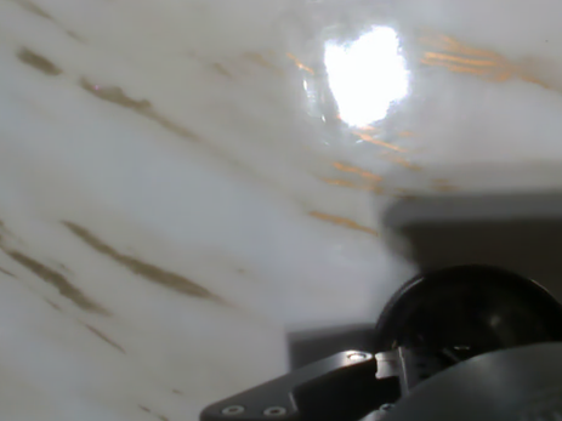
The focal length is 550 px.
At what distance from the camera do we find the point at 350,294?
0.721 feet

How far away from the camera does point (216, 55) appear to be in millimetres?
219

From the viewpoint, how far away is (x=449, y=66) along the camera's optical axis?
0.20 meters

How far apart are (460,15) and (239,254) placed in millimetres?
126

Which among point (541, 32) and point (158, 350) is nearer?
point (541, 32)

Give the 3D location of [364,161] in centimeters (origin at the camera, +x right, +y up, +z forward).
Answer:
(3.3, 1.9, 21.3)

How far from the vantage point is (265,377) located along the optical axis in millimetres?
231

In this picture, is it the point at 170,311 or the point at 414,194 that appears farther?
the point at 170,311

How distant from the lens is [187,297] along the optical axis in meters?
0.23

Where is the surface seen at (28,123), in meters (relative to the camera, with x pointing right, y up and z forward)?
(-0.104, 0.036, 0.237)

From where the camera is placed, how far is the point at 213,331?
0.23 metres

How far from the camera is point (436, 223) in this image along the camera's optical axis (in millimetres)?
210

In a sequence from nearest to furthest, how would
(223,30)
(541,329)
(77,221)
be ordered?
(541,329) < (223,30) < (77,221)

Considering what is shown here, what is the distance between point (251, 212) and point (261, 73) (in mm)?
55

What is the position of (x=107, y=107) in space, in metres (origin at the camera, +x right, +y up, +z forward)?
(-0.070, 0.042, 0.230)

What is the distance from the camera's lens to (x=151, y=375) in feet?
0.79

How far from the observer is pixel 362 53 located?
0.21 m

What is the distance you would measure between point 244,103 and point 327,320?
9.3 centimetres

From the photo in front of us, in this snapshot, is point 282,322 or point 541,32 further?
point 282,322

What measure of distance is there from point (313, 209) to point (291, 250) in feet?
0.06

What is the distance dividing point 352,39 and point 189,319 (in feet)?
0.43

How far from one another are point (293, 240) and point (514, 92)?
10.2 centimetres

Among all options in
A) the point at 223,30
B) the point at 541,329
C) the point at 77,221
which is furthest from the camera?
the point at 77,221
